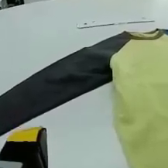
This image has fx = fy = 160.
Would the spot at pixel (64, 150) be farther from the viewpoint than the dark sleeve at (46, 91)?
No.
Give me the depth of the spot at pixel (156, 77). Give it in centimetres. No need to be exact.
30 centimetres.
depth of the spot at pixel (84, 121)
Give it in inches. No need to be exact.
10 inches.
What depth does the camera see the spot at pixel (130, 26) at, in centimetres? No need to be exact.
52 centimetres.
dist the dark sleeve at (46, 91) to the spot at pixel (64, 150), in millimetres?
131 millimetres.
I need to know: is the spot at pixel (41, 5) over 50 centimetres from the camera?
Yes.
